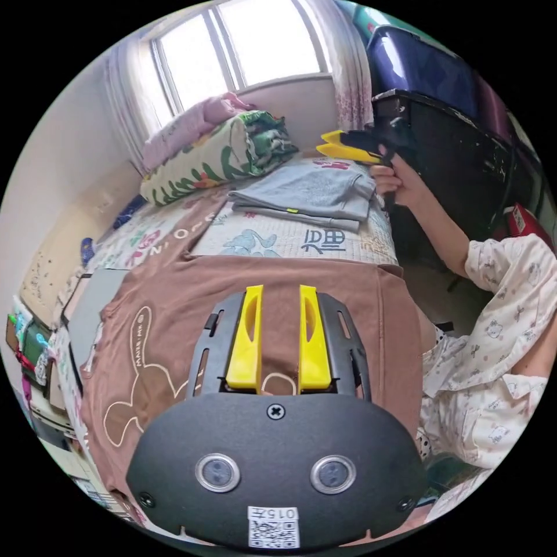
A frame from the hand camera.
[INFO] farther from lens, the spot at (195, 225) or the spot at (174, 322): The spot at (195, 225)
[INFO] camera range to the spot at (287, 281): 451 millimeters
[INFO] estimated depth of the spot at (373, 366): 282 millimeters
[INFO] the spot at (183, 320) depth value: 425 millimeters
[INFO] front-most of the spot at (260, 242), the spot at (313, 277): The spot at (313, 277)
[INFO] measured distance the spot at (260, 242) to the spot at (174, 322): 411 millimeters
